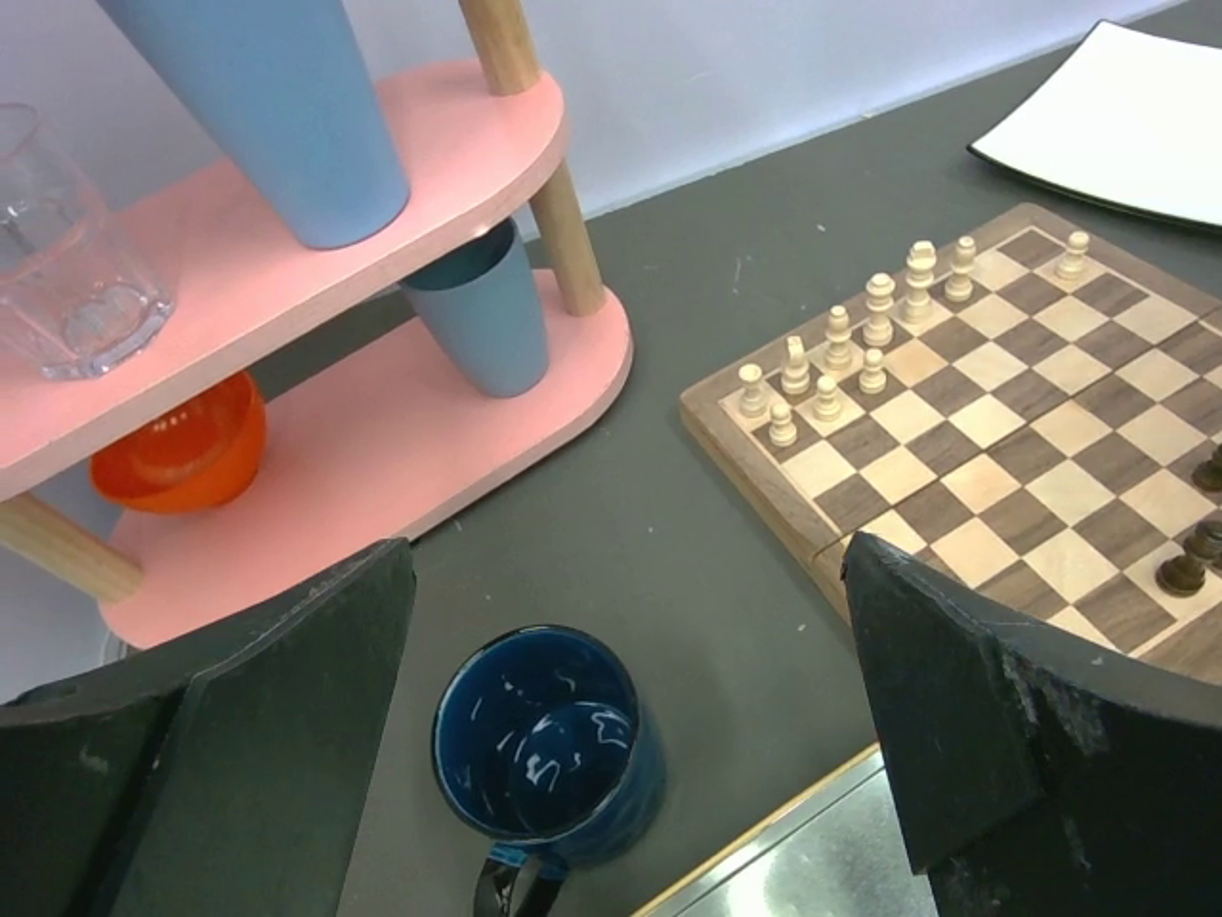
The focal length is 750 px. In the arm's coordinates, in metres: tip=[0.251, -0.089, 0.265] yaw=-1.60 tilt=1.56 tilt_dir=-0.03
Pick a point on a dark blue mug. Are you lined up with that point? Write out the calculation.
Dark blue mug: pixel (548, 763)
Going straight down, the gripper lands at: (739, 829)
Error right in the picture ≈ -0.093 m
Error up in the picture ≈ 0.038 m
Picture right, in the arm's axes = (cos(yaw), sin(yaw)) = (cos(-1.60), sin(-1.60)) = (-0.029, -1.000)
Picture up, in the arm's axes = (-sin(yaw), cos(yaw)) = (1.000, -0.029)
Move = error right × picture right + error up × picture up = -0.093 × (-0.029, -1.000) + 0.038 × (1.000, -0.029) = (0.041, 0.092) m
Goal = tip + move = (0.251, -0.089) + (0.041, 0.092) = (0.292, 0.003) m
Length of the move = √(0.041² + 0.092²) = 0.101 m
Lined up (within 0.02 m)? 0.101 ≥ 0.02, so no
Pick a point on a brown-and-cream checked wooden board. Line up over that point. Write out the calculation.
Brown-and-cream checked wooden board: pixel (1024, 453)
Going straight down, the gripper lands at: (739, 829)
Error right in the picture ≈ 0.167 m
Error up in the picture ≈ 0.176 m
Picture right, in the arm's axes = (cos(yaw), sin(yaw)) = (cos(-1.60), sin(-1.60)) = (-0.029, -1.000)
Picture up, in the arm's axes = (-sin(yaw), cos(yaw)) = (1.000, -0.029)
Move = error right × picture right + error up × picture up = 0.167 × (-0.029, -1.000) + 0.176 × (1.000, -0.029) = (0.171, -0.172) m
Goal = tip + move = (0.251, -0.089) + (0.171, -0.172) = (0.422, -0.261) m
Length of the move = √(0.171² + (-0.172)²) = 0.243 m
Lined up before moving (within 0.02 m)? 0.243 ≥ 0.02, so no
